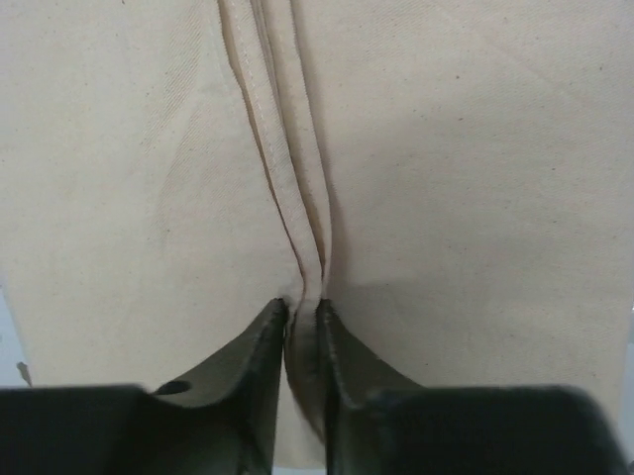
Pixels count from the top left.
**Question:** Hey, which is nearer the camera, the point at 33,217 or the cloth wrap at pixel 287,148? Not visible? Then just say 'none'.
**Answer:** cloth wrap at pixel 287,148

